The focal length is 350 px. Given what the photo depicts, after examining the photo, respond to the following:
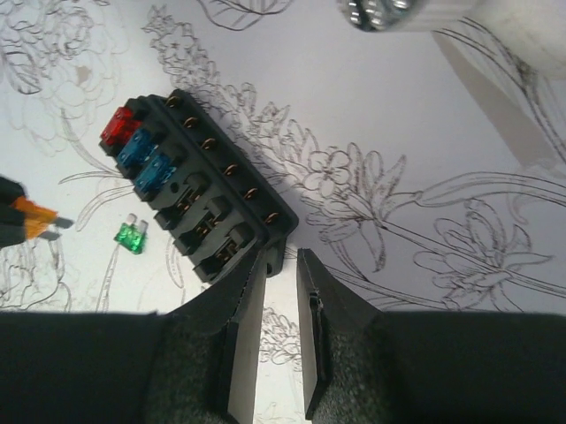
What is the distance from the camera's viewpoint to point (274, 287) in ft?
0.565

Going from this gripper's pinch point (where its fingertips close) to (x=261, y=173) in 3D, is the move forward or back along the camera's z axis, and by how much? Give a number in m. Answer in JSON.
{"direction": "forward", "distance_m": 0.021}

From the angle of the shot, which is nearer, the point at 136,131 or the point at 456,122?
the point at 456,122

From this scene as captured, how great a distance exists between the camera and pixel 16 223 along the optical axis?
0.106 meters

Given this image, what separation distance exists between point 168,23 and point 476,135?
0.163 m

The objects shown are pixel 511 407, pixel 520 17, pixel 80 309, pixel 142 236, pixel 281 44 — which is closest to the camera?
pixel 511 407

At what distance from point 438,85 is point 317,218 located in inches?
2.94

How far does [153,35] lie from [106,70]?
0.039 metres

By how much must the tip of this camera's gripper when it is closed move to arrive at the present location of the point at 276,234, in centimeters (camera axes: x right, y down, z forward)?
(0.2, -0.9, 0.2)

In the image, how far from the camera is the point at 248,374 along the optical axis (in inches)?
3.70

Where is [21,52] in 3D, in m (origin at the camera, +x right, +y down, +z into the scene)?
(-0.178, -0.109, 0.232)

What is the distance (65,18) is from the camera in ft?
0.702

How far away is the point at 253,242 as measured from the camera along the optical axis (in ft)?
0.474

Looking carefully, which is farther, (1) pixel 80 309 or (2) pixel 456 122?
(1) pixel 80 309

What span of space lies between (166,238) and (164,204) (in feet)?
0.132

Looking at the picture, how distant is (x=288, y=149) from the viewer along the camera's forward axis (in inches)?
6.45

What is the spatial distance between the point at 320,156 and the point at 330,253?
4.4 centimetres

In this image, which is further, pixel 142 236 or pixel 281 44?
pixel 142 236

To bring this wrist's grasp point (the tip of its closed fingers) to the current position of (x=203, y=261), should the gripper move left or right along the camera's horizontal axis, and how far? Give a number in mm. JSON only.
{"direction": "left", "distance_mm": 31}

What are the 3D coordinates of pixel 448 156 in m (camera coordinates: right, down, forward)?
(0.065, -0.023, 0.138)

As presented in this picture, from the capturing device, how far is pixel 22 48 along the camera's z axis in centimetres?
23.2

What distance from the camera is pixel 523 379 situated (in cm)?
3.1

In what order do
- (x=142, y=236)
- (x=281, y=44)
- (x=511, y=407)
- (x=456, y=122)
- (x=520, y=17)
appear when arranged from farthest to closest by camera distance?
(x=142, y=236) → (x=281, y=44) → (x=456, y=122) → (x=520, y=17) → (x=511, y=407)

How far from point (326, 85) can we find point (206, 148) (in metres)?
0.061

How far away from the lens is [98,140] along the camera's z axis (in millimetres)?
211

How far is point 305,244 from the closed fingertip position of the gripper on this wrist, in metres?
0.022

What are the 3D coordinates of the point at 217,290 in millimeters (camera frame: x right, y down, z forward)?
(-18, 21, 94)
